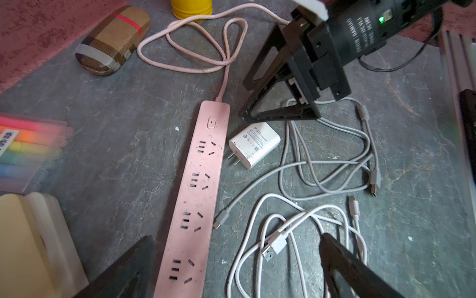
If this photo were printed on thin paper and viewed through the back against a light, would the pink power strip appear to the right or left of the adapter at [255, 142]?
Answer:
Right
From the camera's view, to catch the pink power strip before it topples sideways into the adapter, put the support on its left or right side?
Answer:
Right
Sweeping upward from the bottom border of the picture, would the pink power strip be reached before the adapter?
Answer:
Yes
